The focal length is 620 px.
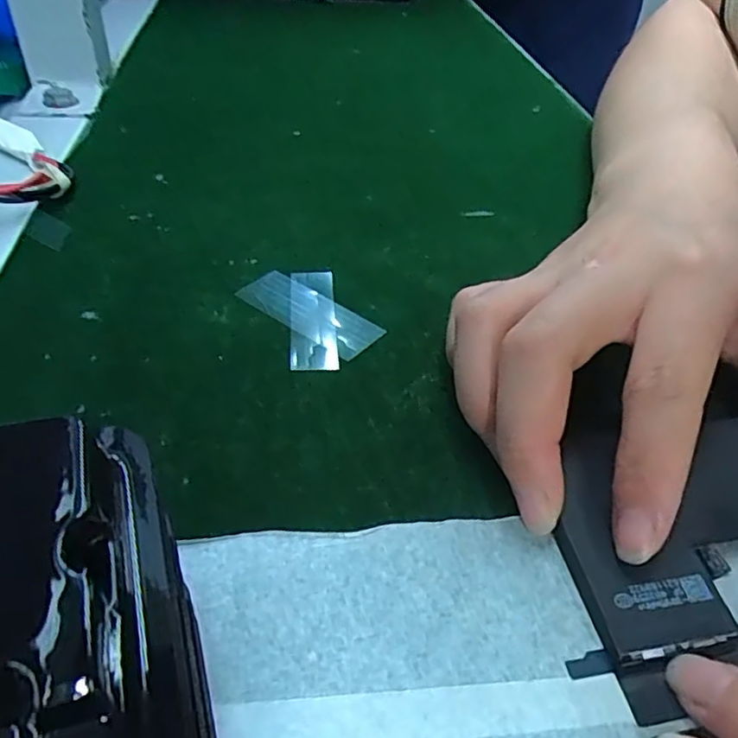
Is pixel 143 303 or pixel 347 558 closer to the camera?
pixel 347 558

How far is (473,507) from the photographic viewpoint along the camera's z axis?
16.6cm

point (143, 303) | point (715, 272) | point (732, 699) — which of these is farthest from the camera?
point (143, 303)

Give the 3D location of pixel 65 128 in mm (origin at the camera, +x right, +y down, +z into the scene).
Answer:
(-167, -133, 341)

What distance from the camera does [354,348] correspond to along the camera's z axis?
8.28 inches

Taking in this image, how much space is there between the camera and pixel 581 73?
2.464 ft

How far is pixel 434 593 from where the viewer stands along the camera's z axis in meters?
0.15

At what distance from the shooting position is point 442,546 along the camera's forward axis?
0.16m

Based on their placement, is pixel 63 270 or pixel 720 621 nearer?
pixel 720 621

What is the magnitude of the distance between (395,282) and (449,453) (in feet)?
0.29

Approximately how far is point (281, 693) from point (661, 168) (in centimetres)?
20.5

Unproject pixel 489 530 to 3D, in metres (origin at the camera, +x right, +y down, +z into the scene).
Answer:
(0.031, 0.042, 0.161)

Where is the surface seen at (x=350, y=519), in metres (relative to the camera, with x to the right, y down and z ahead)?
(-0.005, 0.039, 0.160)

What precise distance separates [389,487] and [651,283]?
90 millimetres

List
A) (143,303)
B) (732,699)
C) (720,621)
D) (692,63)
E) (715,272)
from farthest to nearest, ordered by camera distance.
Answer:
(692,63)
(143,303)
(715,272)
(720,621)
(732,699)

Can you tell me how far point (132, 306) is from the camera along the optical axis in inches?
8.69

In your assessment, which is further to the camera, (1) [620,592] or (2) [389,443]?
(2) [389,443]

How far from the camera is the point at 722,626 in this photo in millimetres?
139

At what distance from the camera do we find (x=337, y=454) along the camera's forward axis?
0.582ft

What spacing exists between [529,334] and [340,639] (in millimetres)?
86

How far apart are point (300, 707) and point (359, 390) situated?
0.10 meters

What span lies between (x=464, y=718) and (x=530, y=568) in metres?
0.04

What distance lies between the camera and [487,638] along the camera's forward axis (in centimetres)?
14.0
